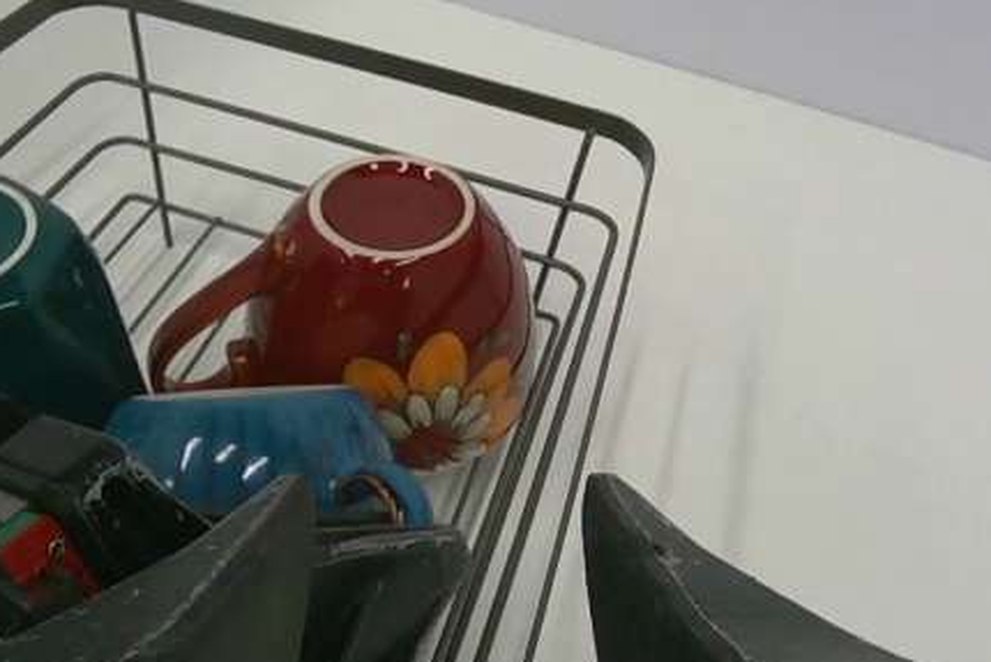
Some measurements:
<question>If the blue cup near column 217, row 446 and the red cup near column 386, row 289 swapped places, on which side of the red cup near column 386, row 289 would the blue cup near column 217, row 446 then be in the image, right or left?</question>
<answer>right</answer>
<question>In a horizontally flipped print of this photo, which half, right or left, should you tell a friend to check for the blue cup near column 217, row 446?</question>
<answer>right</answer>
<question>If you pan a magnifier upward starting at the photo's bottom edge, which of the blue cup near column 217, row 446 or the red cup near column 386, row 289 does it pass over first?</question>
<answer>the blue cup</answer>
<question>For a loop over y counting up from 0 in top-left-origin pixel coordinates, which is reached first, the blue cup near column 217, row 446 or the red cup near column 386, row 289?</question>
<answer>the red cup</answer>
